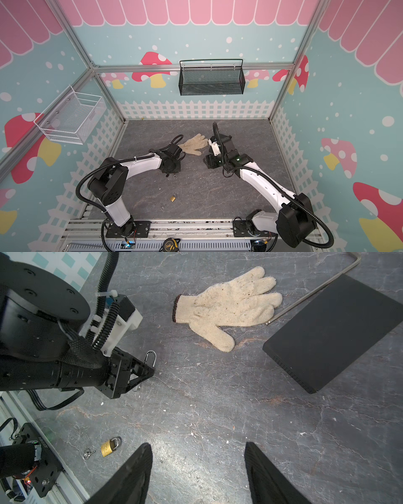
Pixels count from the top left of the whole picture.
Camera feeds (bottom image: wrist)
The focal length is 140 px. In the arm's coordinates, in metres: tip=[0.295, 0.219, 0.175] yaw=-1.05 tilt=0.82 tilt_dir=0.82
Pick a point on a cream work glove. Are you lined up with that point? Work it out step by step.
Cream work glove: pixel (229, 306)
Spot straight below the gripper: (224, 433)
Error right in the picture: about 0.024 m
Error up in the picture: about 0.232 m
Picture right, in the arm's axes = (cos(yaw), sin(yaw)) = (cos(-1.05), sin(-1.05)) = (0.498, -0.867)
Picture up, in the arm's axes = (-sin(yaw), cos(yaw)) = (0.867, 0.498)
Move = error right * picture right + error up * picture up = 0.024 * (0.498, -0.867) + 0.232 * (0.867, 0.498) = (0.213, 0.095) m
New position = tip + move = (0.295, 0.219) + (0.213, 0.095) = (0.508, 0.314) m
Distance to move = sqrt(0.213^2 + 0.095^2) = 0.233 m
Lined up (within 0.02 m)? 0.233 >= 0.02, so no
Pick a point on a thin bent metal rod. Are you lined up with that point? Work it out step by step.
Thin bent metal rod: pixel (312, 293)
Spot straight below the gripper: (224, 433)
Error right in the picture: about 0.169 m
Error up in the picture: about 0.220 m
Picture right, in the arm's axes = (cos(yaw), sin(yaw)) = (cos(-1.05), sin(-1.05)) = (0.498, -0.867)
Picture up, in the arm's axes = (-sin(yaw), cos(yaw)) = (0.867, 0.498)
Move = error right * picture right + error up * picture up = 0.169 * (0.498, -0.867) + 0.220 * (0.867, 0.498) = (0.275, -0.037) m
New position = tip + move = (0.295, 0.219) + (0.275, -0.037) = (0.570, 0.182) m
Distance to move = sqrt(0.275^2 + (-0.037)^2) = 0.277 m
Lined up (within 0.02 m)? 0.277 >= 0.02, so no
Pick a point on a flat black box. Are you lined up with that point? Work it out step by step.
Flat black box: pixel (334, 332)
Spot straight below the gripper: (224, 433)
Error right in the picture: about 0.171 m
Error up in the picture: about 0.134 m
Picture right, in the arm's axes = (cos(yaw), sin(yaw)) = (cos(-1.05), sin(-1.05)) = (0.498, -0.867)
Picture up, in the arm's axes = (-sin(yaw), cos(yaw)) = (0.867, 0.498)
Move = error right * picture right + error up * picture up = 0.171 * (0.498, -0.867) + 0.134 * (0.867, 0.498) = (0.201, -0.082) m
New position = tip + move = (0.295, 0.219) + (0.201, -0.082) = (0.496, 0.137) m
Distance to move = sqrt(0.201^2 + (-0.082)^2) = 0.217 m
Lined up (within 0.02 m)? 0.217 >= 0.02, so no
